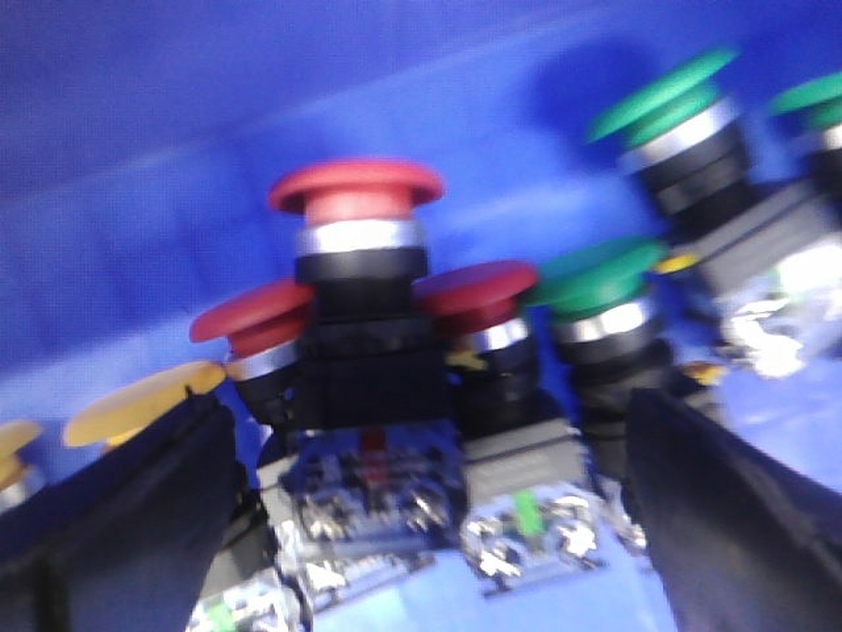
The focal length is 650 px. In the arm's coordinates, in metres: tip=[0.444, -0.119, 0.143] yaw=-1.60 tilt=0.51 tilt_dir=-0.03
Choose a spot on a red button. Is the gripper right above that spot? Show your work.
Red button: pixel (469, 299)
Where the gripper would land: (420, 473)
Gap right in the image ≈ 0.011 m
Gap up in the image ≈ 0.035 m
Image right, in the arm's axes = (cos(yaw), sin(yaw)) = (cos(-1.60), sin(-1.60)) = (-0.029, -1.000)
Image up, in the arm's axes = (-sin(yaw), cos(yaw)) = (1.000, -0.029)
Move = gap right × image right + gap up × image up = 0.011 × (-0.029, -1.000) + 0.035 × (1.000, -0.029) = (0.035, -0.012) m
Goal = tip + move = (0.444, -0.119) + (0.035, -0.012) = (0.479, -0.131) m
Distance to move = √(0.035² + (-0.012)²) = 0.037 m
Lined up (within 0.02 m)? 0.037 ≥ 0.02, so no
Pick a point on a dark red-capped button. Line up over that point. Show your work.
Dark red-capped button: pixel (270, 315)
Where the gripper would land: (420, 473)
Gap right in the image ≈ -0.032 m
Gap up in the image ≈ 0.030 m
Image right, in the arm's axes = (cos(yaw), sin(yaw)) = (cos(-1.60), sin(-1.60)) = (-0.029, -1.000)
Image up, in the arm's axes = (-sin(yaw), cos(yaw)) = (1.000, -0.029)
Move = gap right × image right + gap up × image up = -0.032 × (-0.029, -1.000) + 0.030 × (1.000, -0.029) = (0.031, 0.031) m
Goal = tip + move = (0.444, -0.119) + (0.031, 0.031) = (0.475, -0.088) m
Distance to move = √(0.031² + 0.031²) = 0.044 m
Lined up to begin with (within 0.02 m)? 0.044 ≥ 0.02, so no
